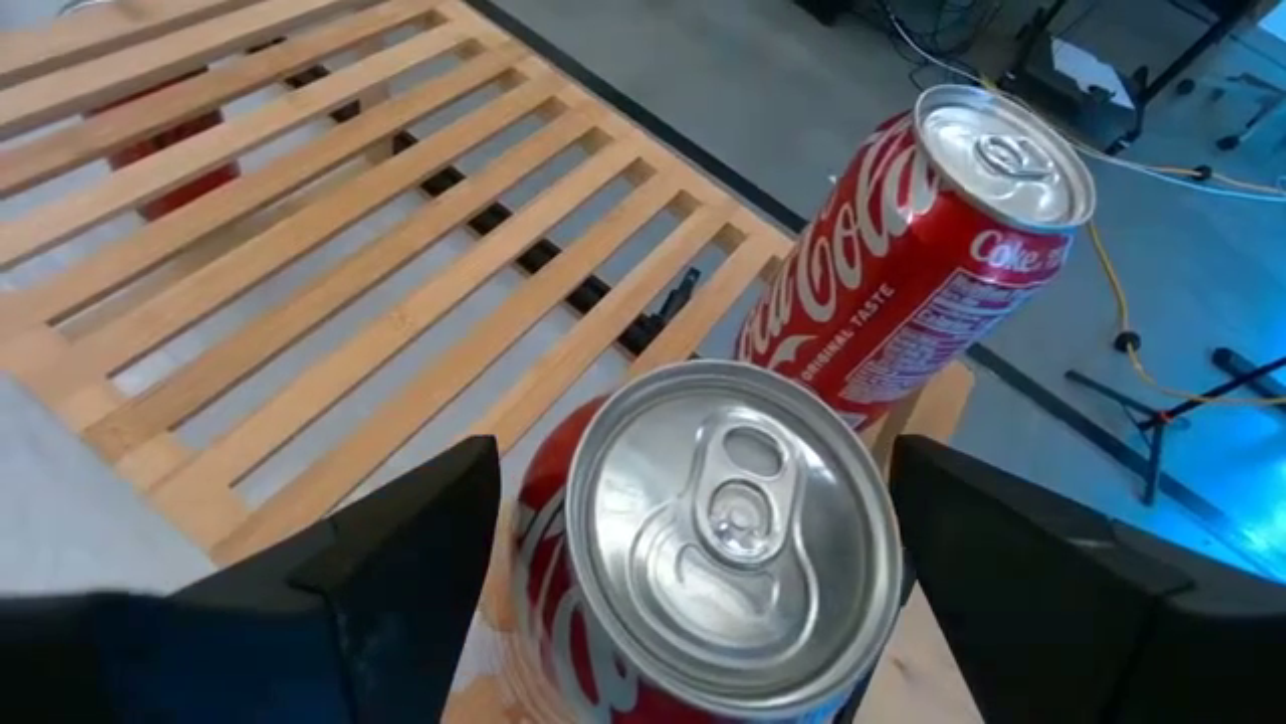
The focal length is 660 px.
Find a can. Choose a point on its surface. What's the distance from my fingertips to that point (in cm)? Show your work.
Where the fingertips would meet: pixel (706, 474), depth ≈ 10.9 cm
Can: pixel (935, 242), depth ≈ 16.8 cm
Ahead = object depth - fingertip depth = 16.8 - 10.9 = 5.9 cm
Right of the fingertips ≈ 6.5 cm
Down from the fingertips ≈ -4.9 cm
Total distance = √(ahead² + right² + down²) = √(5.9² + 6.5² + (-4.9)²) = 10.1 cm
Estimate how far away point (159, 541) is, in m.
0.330
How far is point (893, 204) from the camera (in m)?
0.172
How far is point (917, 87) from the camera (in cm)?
245.0
